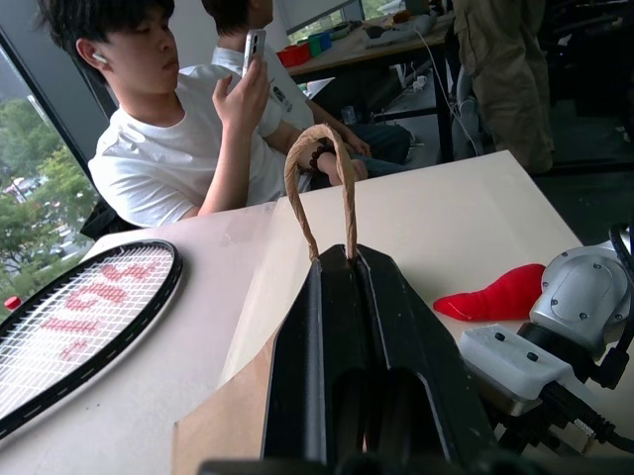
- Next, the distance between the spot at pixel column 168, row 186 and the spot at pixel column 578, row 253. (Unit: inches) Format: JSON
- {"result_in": 28.0}
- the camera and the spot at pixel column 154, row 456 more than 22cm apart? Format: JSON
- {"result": true}
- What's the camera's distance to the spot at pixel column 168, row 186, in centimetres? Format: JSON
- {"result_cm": 78.0}
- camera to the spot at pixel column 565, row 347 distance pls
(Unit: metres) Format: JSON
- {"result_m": 0.223}
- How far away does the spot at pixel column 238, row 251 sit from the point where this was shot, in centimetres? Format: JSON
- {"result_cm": 54.7}
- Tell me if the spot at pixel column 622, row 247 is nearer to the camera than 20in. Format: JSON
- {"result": true}
